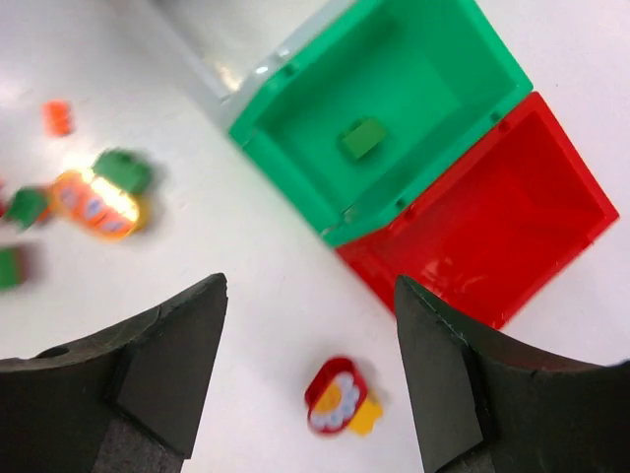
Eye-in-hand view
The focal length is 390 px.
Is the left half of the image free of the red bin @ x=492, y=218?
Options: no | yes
yes
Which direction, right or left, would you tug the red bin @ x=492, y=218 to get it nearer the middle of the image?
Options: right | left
left
